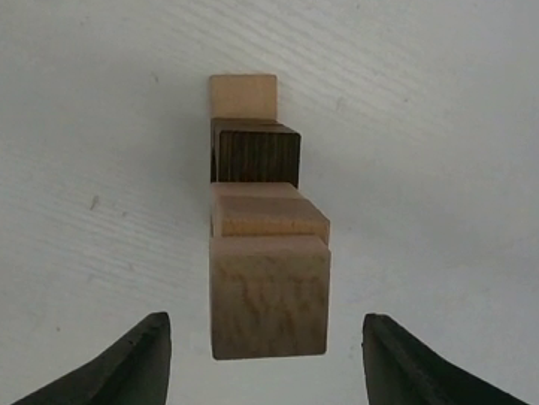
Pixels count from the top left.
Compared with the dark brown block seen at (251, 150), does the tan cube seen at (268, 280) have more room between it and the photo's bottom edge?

no

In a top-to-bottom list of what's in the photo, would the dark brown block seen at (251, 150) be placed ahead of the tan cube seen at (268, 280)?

yes

